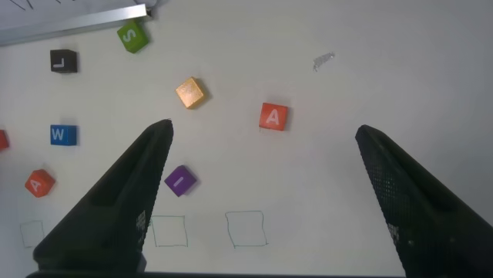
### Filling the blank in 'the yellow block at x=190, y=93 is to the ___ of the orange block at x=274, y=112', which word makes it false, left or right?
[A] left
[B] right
B

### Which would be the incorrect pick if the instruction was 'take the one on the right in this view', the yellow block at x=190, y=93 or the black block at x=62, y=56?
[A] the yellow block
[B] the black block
B

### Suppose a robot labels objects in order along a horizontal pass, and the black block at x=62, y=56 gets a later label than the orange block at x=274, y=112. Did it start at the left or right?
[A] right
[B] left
A

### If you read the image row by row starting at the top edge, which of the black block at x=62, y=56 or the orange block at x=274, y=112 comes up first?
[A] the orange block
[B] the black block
B

